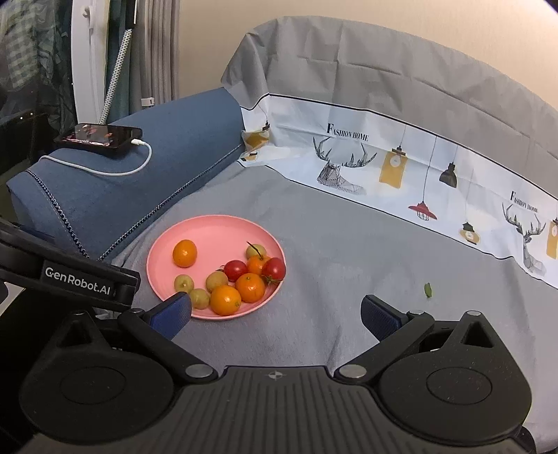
<question>Give the depth of the small green scrap at (x=428, y=290) relative to the camera. Use a full sentence.</question>
<answer>Measured from the camera, the small green scrap at (x=428, y=290) is 37.8 cm away.</answer>
<question>Find which of the spot at (x=471, y=322) and the spot at (x=429, y=226) lies farther from the camera. Use a full sentence.</question>
<answer>Seen from the camera, of the spot at (x=471, y=322) and the spot at (x=429, y=226) the further one is the spot at (x=429, y=226).</answer>
<question>Could you check which is nearer to the camera, the spot at (x=143, y=225) or the spot at (x=223, y=58)? Use a full sentence.</question>
<answer>Comparing how far the spot at (x=143, y=225) and the spot at (x=223, y=58) are from the camera, the nearer is the spot at (x=143, y=225).</answer>
<question>Distance, the small green scrap at (x=428, y=290) to the spot at (x=429, y=226)? Use a full sentence.</question>
<answer>As the crow flies, the small green scrap at (x=428, y=290) to the spot at (x=429, y=226) is 20.7 cm.</answer>
<question>How far from the camera would you say the spot at (x=326, y=94) is? Use a full sentence.</question>
<answer>The depth of the spot at (x=326, y=94) is 62.1 cm.</answer>
